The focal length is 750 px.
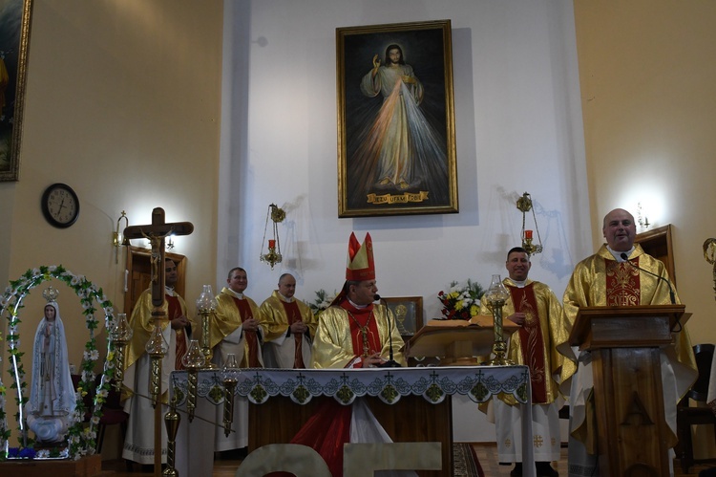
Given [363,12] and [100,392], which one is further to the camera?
[363,12]

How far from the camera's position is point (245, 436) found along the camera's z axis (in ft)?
28.0

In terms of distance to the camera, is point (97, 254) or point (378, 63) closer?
point (97, 254)

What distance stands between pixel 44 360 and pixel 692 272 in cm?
613

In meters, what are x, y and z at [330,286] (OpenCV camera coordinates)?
(-0.37, 0.66, 10.24)

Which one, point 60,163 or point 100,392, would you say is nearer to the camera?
point 100,392

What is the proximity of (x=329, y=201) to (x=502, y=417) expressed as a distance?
15.0 feet

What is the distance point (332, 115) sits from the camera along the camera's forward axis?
10844mm

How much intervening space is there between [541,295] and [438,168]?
3498mm

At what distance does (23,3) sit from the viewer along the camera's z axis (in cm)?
727

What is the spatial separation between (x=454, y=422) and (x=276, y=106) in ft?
16.9

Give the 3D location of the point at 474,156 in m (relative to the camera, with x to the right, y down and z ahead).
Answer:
(1.64, -1.15, 10.43)

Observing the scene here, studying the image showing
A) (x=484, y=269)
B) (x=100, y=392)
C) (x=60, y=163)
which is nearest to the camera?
(x=100, y=392)

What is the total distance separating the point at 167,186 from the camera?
9250 millimetres

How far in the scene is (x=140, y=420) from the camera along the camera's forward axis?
25.2ft

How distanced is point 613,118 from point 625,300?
4370 mm

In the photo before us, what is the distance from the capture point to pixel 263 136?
35.7 ft

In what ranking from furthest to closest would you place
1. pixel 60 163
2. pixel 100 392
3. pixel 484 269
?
pixel 484 269 → pixel 60 163 → pixel 100 392

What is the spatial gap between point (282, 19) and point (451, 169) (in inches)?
139

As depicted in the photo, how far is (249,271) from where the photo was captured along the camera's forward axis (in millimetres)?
10445

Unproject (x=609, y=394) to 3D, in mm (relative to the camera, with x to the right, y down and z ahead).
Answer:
(1547, 957, 4586)

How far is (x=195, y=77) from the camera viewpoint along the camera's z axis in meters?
10.2

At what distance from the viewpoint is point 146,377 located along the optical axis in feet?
25.5
